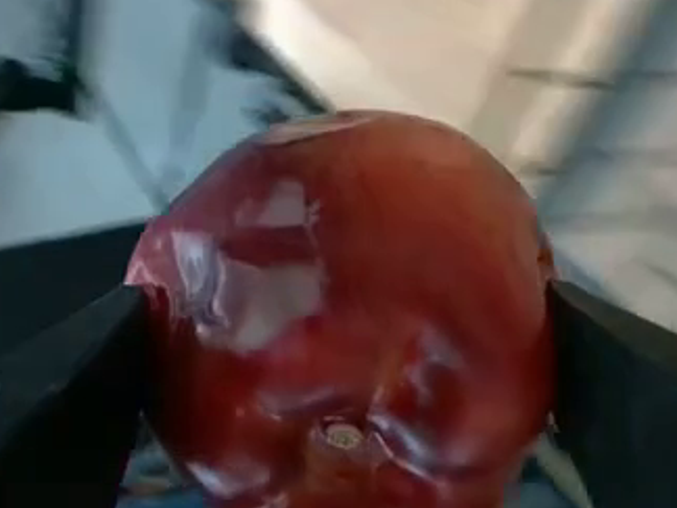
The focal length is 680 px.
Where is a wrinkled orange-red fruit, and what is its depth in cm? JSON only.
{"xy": [341, 264], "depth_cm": 8.8}
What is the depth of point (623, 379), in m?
0.080
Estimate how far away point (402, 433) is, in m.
0.086
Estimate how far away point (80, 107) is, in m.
0.811
